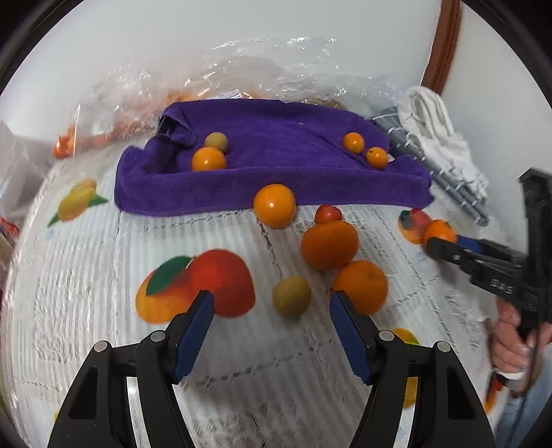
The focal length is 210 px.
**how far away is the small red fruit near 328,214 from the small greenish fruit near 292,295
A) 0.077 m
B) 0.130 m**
A

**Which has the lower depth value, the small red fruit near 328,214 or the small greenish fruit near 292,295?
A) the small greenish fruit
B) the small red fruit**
A

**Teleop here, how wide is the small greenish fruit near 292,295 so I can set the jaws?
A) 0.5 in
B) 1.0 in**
B

